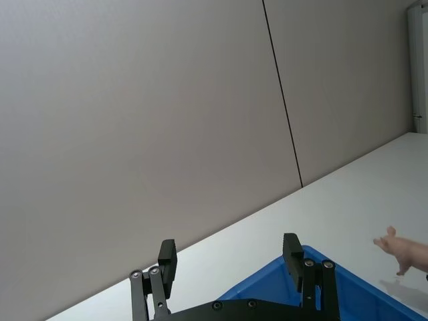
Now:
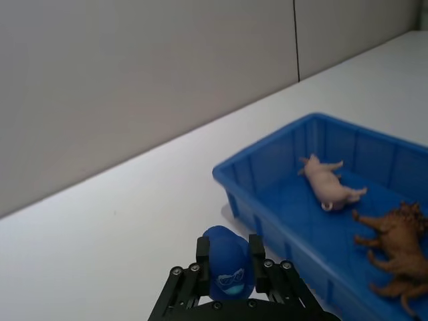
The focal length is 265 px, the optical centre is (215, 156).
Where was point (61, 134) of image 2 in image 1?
[79, 253]
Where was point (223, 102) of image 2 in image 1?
[229, 213]
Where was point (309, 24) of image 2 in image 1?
[307, 137]
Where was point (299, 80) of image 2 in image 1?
[302, 186]
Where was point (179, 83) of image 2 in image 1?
[187, 200]
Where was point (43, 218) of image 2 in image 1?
out of view
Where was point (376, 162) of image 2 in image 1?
[364, 307]
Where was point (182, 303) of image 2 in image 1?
on the gripper
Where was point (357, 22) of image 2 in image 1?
[353, 130]
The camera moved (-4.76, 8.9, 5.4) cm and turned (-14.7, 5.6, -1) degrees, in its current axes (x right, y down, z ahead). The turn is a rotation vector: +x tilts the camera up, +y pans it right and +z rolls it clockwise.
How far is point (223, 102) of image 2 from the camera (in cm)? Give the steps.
Same point in image 1: (229, 213)
Lens distortion: small
Without the rotation = (229, 213) rotated by (14.7, -5.6, 1) degrees = (203, 144)
Parallax in y = 144 - 102 = 42 px
Pixels from centre = 144 - 156 = -12 px
Depth = (focal length × move down - pixels from centre × move ahead) / parallax = (265 × 8.9 - (-12) × 5.4) / 42 = (2358.5 - (-64.8)) / 42 = 2423.3 / 42 = 57.7 cm
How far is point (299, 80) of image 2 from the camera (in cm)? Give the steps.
Same point in image 1: (302, 186)
Lens distortion: small
Without the rotation = (302, 186) rotated by (14.7, -5.6, 1) degrees = (274, 119)
Parallax in y = 119 - 80 = 39 px
Pixels from centre = 119 - 156 = -37 px
Depth = (focal length × move down - pixels from centre × move ahead) / parallax = (265 × 8.9 - (-37) × 5.4) / 39 = (2358.5 - (-199.8)) / 39 = 2558.3 / 39 = 65.6 cm
